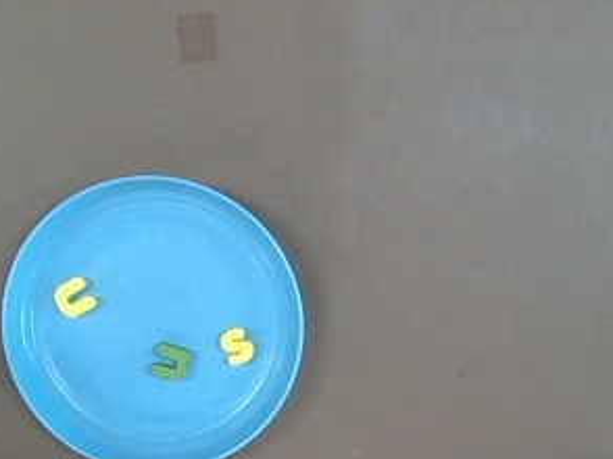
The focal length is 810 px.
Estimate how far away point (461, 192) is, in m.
0.546
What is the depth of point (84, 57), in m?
0.523
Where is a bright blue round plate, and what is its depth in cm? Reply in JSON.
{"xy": [153, 307], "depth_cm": 54.8}
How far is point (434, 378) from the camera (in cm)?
56.9
